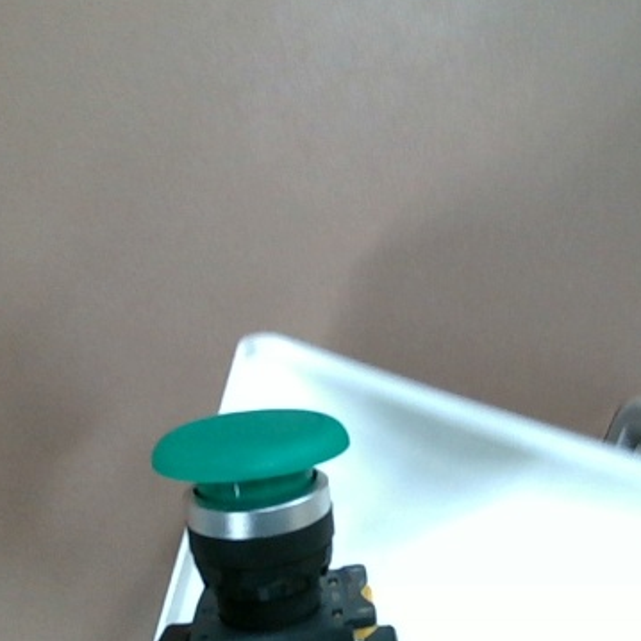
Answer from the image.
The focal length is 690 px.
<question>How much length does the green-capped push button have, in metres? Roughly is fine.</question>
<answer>0.04</answer>
